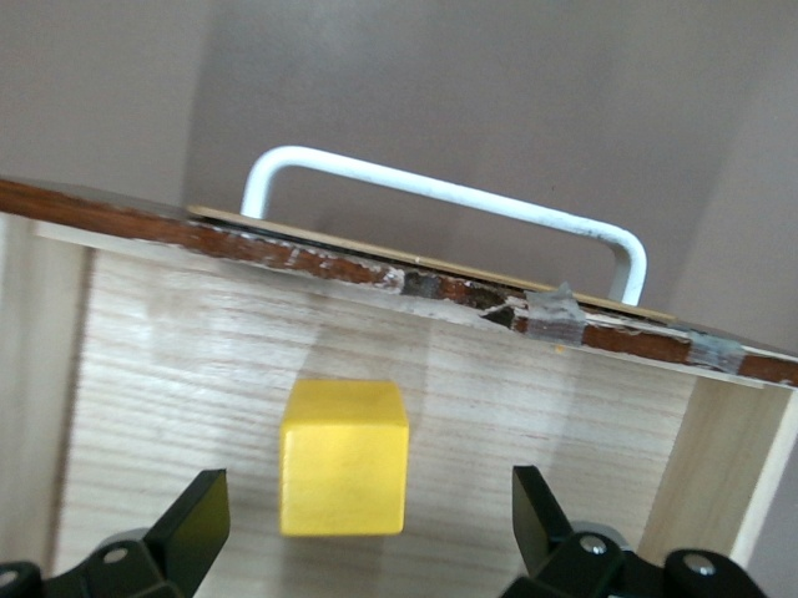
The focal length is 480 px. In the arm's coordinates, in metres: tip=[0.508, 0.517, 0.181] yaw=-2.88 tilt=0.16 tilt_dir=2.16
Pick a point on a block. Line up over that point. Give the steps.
Block: at (343, 455)
Where the gripper would land: (370, 448)
Error right in the picture: about -0.010 m
Error up in the picture: about -0.002 m
Picture right, in the arm's axes = (cos(yaw), sin(yaw)) = (cos(-2.88), sin(-2.88)) = (-0.966, -0.259)
Picture up, in the arm's axes = (-sin(yaw), cos(yaw)) = (0.259, -0.966)
Move = error right * picture right + error up * picture up = -0.010 * (-0.966, -0.259) + (-0.002) * (0.259, -0.966) = (0.009, 0.005) m
Goal = tip + move = (0.508, 0.517) + (0.009, 0.005) = (0.517, 0.522) m
Length of the move = sqrt(0.009^2 + 0.005^2) = 0.010 m
Lined up already (within 0.02 m)? 0.010 < 0.02, so yes
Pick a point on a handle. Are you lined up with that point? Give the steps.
Handle: at (447, 191)
Where the gripper would land: (370, 448)
Error right in the picture: about 0.033 m
Error up in the picture: about 0.092 m
Picture right, in the arm's axes = (cos(yaw), sin(yaw)) = (cos(-2.88), sin(-2.88)) = (-0.966, -0.259)
Picture up, in the arm's axes = (-sin(yaw), cos(yaw)) = (0.259, -0.966)
Move = error right * picture right + error up * picture up = 0.033 * (-0.966, -0.259) + 0.092 * (0.259, -0.966) = (-0.008, -0.097) m
Goal = tip + move = (0.508, 0.517) + (-0.008, -0.097) = (0.500, 0.420) m
Length of the move = sqrt((-0.008)^2 + (-0.097)^2) = 0.097 m
Lined up (within 0.02 m)? 0.097 >= 0.02, so no
